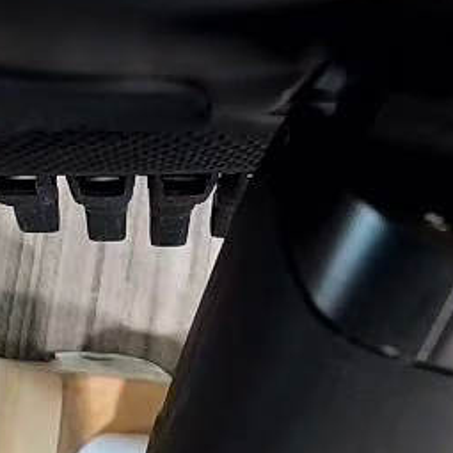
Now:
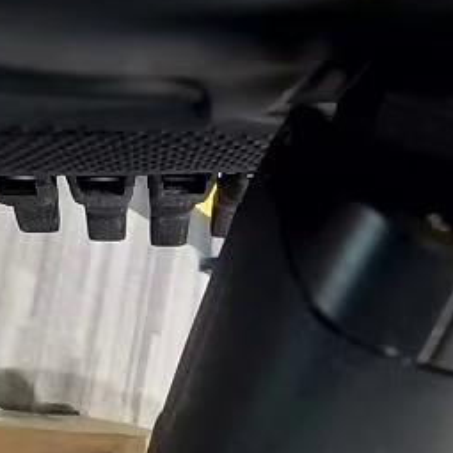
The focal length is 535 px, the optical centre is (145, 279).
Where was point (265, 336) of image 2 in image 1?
on the gripper
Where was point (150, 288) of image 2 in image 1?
hidden
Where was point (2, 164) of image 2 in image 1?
on the gripper
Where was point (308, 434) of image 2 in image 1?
on the gripper
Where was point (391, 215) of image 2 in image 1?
on the gripper
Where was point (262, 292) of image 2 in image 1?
on the gripper
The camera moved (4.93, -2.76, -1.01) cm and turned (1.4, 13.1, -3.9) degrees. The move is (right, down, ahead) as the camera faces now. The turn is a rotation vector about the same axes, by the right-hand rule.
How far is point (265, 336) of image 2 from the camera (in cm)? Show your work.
Same point in image 1: it moves with the camera, so can't triangulate
Depth ≈ 6.3 cm
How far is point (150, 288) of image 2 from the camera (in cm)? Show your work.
Same point in image 1: hidden, so can't triangulate
Depth ≈ 93.6 cm
